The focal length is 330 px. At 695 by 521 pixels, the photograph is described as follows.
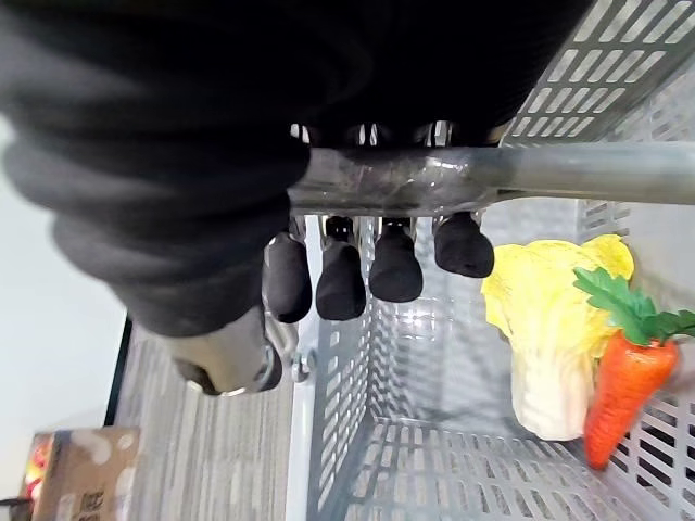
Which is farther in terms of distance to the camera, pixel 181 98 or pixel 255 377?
pixel 255 377

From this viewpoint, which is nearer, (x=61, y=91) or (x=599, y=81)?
(x=61, y=91)

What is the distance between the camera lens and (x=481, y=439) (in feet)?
1.059

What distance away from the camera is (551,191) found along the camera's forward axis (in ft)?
0.280

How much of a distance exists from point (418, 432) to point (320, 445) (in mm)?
162

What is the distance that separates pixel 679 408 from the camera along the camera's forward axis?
8.04 inches

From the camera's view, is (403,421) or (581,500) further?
(403,421)

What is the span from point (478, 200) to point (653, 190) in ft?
0.133

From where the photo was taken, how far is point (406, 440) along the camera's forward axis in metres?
0.320

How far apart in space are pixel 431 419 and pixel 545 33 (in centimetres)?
36.1

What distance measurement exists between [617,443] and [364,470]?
0.641 feet

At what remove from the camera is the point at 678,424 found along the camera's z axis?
20.6cm

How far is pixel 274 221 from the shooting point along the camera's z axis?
0.063 m

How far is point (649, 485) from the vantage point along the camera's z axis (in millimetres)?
220

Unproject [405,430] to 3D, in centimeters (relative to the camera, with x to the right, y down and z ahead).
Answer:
(6.9, 16.1, 33.8)

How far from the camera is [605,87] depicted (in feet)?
0.775

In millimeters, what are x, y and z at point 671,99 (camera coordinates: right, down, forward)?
(225, -118, 216)

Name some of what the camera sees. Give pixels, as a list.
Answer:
- orange carrot (621, 385)
- pale yellow cabbage (548, 325)
